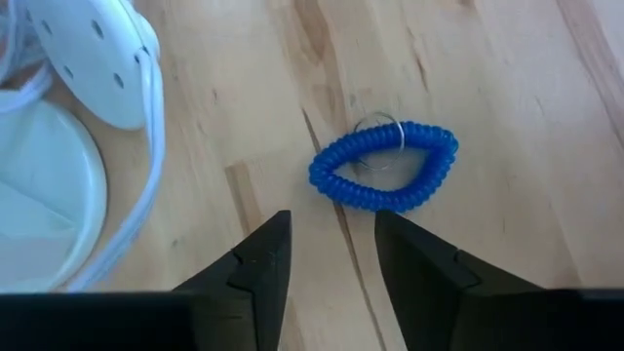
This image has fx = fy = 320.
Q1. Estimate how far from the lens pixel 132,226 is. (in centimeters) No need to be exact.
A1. Approximately 10 centimeters.

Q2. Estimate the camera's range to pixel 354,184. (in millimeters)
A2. That's 136 millimeters.

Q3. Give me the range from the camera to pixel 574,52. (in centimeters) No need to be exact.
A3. It's about 14 centimeters away.

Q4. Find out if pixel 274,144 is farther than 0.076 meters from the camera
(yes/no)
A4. yes

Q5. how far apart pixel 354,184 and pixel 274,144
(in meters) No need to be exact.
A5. They're about 0.04 meters apart.

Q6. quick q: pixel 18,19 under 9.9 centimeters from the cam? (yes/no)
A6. no

